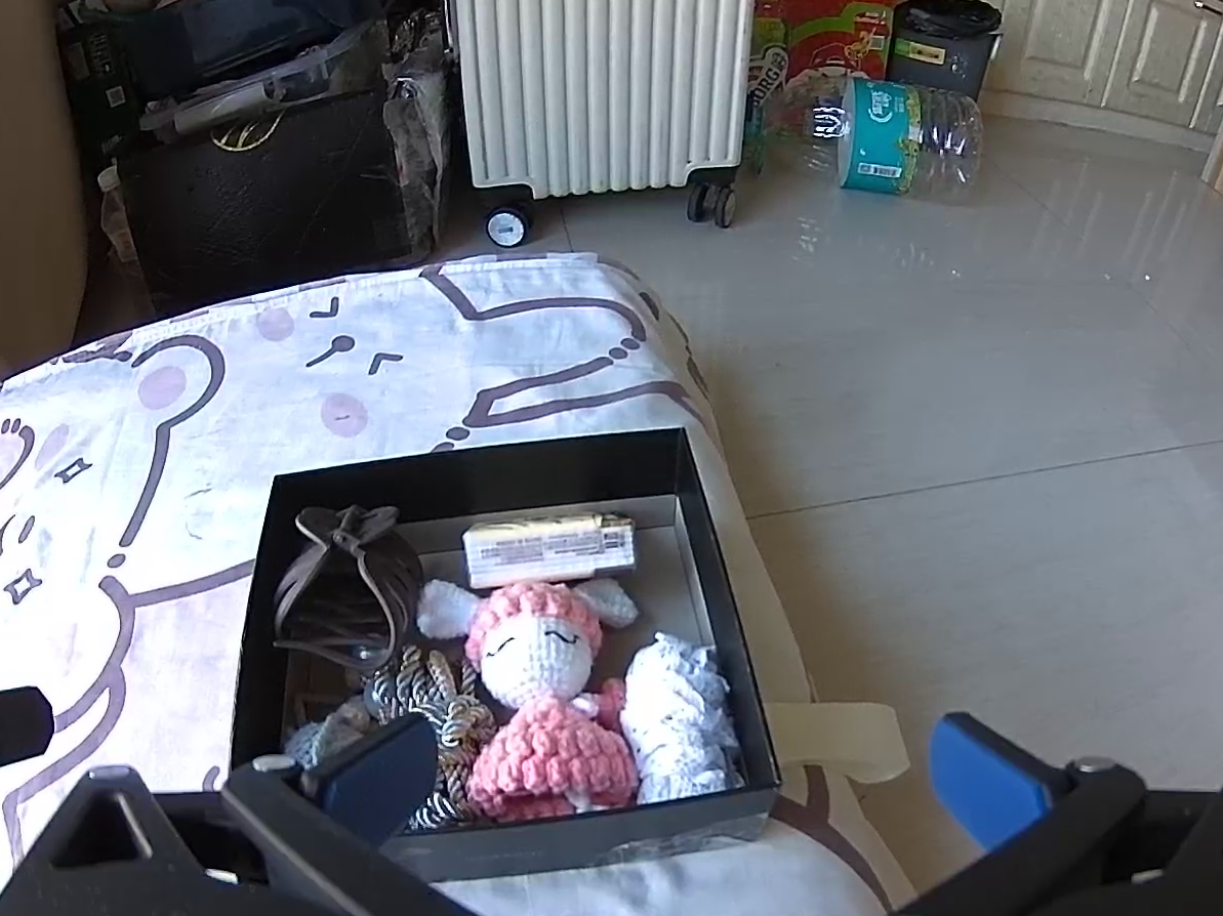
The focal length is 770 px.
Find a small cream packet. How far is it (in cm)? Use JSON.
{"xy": [549, 551], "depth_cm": 33.0}
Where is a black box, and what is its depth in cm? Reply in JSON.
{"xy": [706, 538], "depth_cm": 32.9}
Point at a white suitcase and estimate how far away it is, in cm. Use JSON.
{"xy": [604, 15], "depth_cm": 71.5}
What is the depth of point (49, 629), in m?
0.330
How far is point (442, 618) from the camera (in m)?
0.316
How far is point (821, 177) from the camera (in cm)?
106.9
